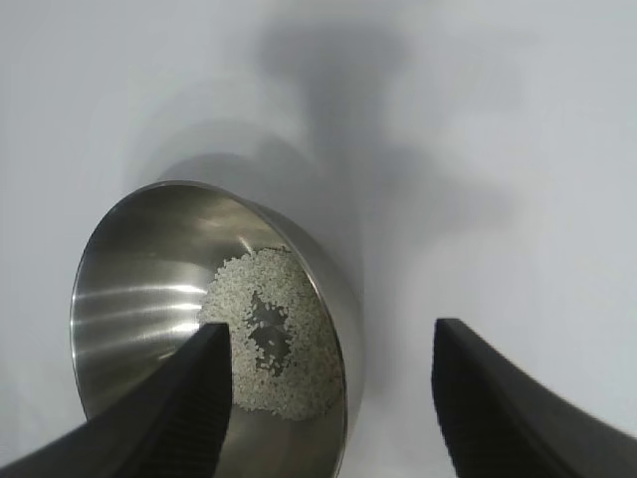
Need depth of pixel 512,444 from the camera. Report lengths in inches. Close to 3.0 in.
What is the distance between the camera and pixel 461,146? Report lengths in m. Pixel 461,146 sits about 0.208 m away.
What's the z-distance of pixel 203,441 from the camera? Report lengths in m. 0.098 m or so.
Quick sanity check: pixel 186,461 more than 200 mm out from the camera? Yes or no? No.
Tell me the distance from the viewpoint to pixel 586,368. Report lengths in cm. About 18.7 cm from the camera.
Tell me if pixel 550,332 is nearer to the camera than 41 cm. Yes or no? Yes.
